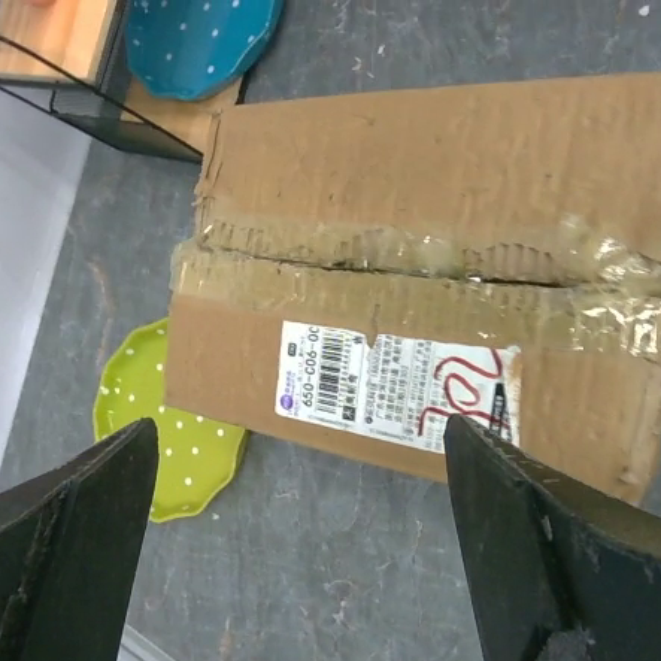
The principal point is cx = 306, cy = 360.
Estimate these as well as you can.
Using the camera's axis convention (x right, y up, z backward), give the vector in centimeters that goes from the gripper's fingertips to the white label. 4.4, 0.5, -13.1
